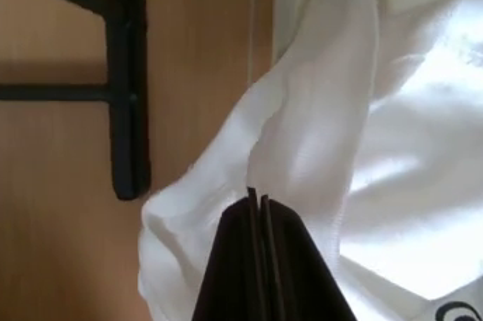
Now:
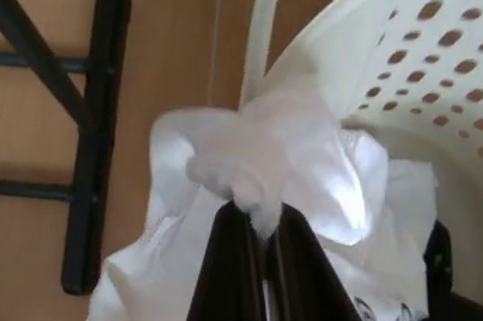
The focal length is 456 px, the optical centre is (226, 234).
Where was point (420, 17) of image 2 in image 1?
out of view
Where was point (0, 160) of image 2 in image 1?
[28, 60]
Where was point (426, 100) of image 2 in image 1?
out of view
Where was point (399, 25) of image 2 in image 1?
out of view
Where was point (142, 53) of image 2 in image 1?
out of view
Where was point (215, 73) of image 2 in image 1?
out of view
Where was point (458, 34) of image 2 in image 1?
out of view
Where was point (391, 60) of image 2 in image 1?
out of view
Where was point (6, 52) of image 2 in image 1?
out of view
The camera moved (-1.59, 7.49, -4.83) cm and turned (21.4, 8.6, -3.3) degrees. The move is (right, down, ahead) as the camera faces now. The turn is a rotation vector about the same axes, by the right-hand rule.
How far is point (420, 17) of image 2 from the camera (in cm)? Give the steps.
Match in image 1: out of view, so can't triangulate
Estimated depth ≈ 38.2 cm
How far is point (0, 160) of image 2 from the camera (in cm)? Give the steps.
Match in image 1: (28, 60)
Lens distortion: small
Corrected for the turn = (28, 60) rotated by (-21.4, -8.6, 3.3) degrees = (-36, 219)
Shift in y = 219 − 160 = 59 px
Pixels from centre = 219 − 234 = -15 px
Depth = (focal length × move down − pixels from centre × move ahead) ÷ shift = (456 × 7.49 − (-15) × (-4.83)) ÷ 59 = (3415.44 − 72.45) ÷ 59 = 3342.99 ÷ 59 = 56.7 cm
